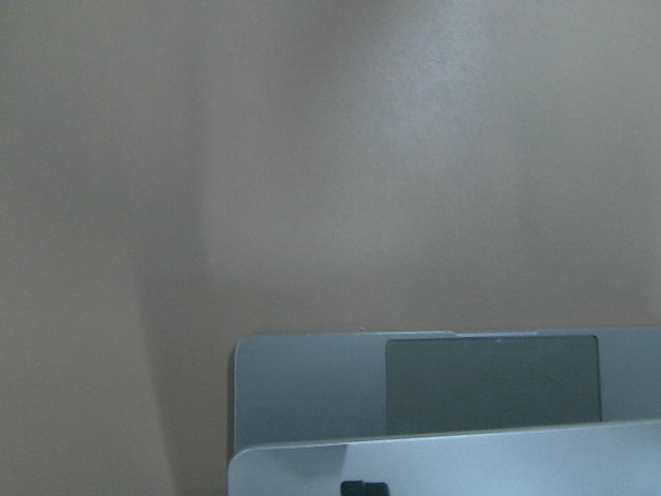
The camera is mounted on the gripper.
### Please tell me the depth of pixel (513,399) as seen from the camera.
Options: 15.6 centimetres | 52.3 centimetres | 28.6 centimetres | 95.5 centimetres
28.6 centimetres

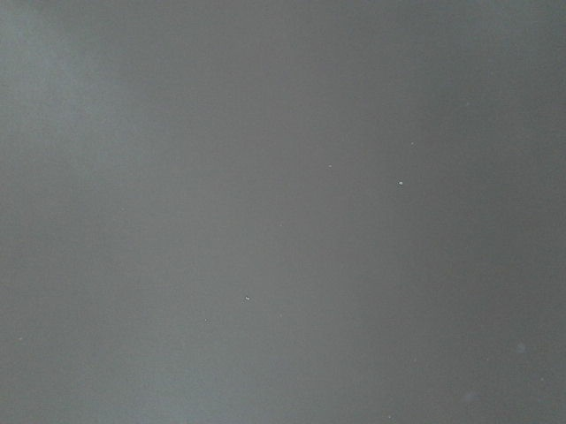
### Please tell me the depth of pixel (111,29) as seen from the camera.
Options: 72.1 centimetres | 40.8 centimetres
40.8 centimetres

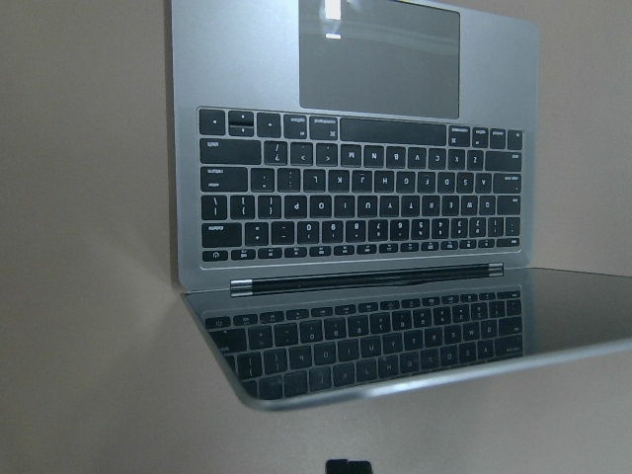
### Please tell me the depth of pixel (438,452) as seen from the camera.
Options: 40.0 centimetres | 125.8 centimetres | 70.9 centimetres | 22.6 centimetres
40.0 centimetres

